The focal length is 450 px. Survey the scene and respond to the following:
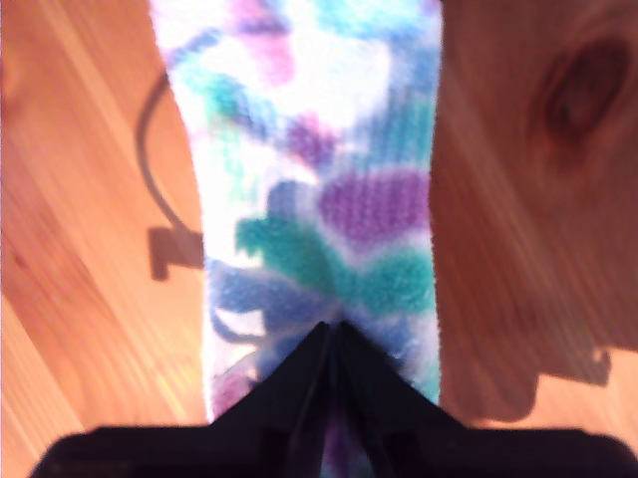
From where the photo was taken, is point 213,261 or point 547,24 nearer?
point 547,24

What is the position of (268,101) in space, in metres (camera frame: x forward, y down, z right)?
(0.124, -0.038, -0.015)

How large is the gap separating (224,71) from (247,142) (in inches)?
0.79

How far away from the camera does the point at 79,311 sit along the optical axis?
17.4cm

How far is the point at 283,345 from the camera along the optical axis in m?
0.138

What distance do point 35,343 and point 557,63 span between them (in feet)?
0.681

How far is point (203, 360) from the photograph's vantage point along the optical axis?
0.159 metres

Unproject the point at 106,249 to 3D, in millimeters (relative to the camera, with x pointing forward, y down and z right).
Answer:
(162, 4, -78)

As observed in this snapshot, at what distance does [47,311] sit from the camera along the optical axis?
17.9cm

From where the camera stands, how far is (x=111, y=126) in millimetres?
149

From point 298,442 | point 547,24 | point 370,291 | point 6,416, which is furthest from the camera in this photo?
point 6,416

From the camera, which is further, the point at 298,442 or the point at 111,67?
the point at 111,67

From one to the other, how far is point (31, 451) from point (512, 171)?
231mm

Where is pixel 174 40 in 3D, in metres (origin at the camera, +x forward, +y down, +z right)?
(0.128, -0.056, -0.042)

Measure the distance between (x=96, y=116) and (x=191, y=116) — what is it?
0.040 meters

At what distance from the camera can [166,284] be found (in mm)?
158

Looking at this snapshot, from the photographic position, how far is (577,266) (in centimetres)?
11.5

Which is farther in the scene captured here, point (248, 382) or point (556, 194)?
point (248, 382)

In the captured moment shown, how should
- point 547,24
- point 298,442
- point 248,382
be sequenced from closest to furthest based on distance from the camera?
point 298,442, point 547,24, point 248,382

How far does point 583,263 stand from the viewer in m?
0.115

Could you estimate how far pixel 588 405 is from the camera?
122 mm

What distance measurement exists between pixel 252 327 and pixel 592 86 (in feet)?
0.367

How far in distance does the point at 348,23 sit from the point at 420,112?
28mm
